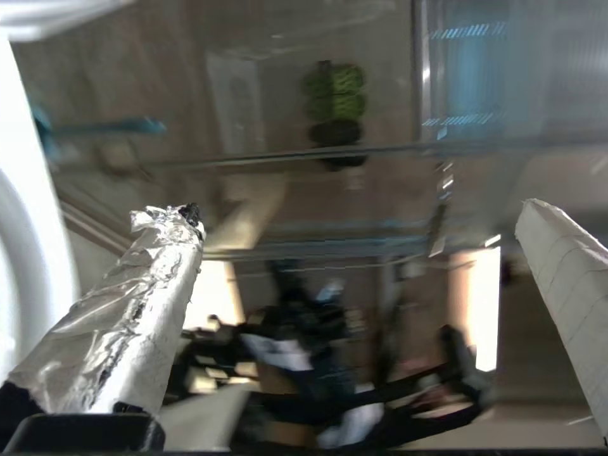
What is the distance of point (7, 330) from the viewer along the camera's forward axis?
572 millimetres

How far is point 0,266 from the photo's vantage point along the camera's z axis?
1.873 feet

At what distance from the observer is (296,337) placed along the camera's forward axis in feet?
2.658

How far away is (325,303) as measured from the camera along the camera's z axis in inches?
31.71
